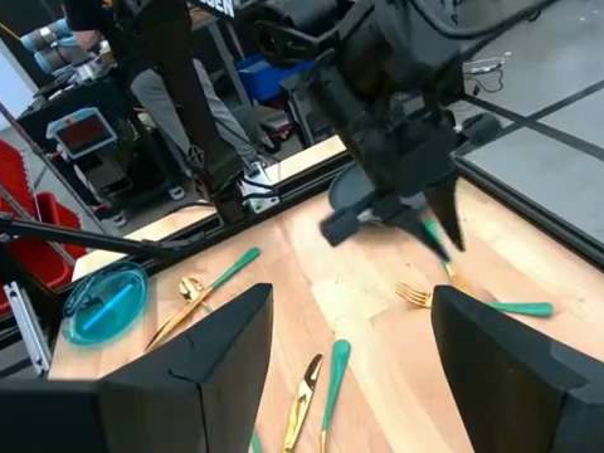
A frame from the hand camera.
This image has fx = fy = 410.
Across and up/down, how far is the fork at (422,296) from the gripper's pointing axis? right by 12.0 centimetres / down by 20.2 centimetres
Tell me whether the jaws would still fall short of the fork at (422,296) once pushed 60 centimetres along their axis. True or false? false
